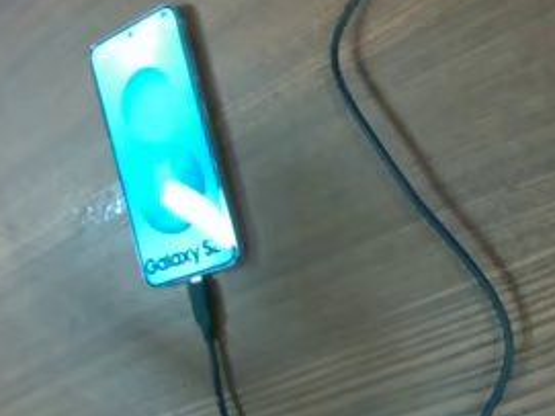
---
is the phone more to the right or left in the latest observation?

left

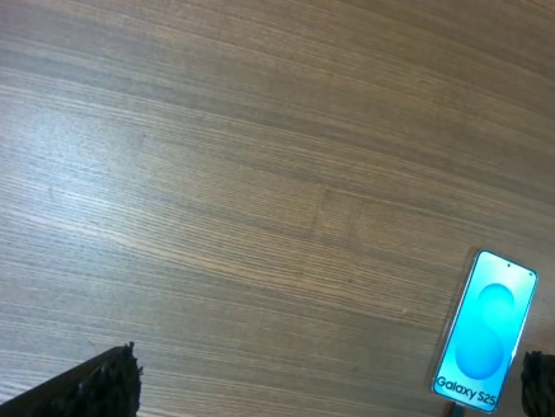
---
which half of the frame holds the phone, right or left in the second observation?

right

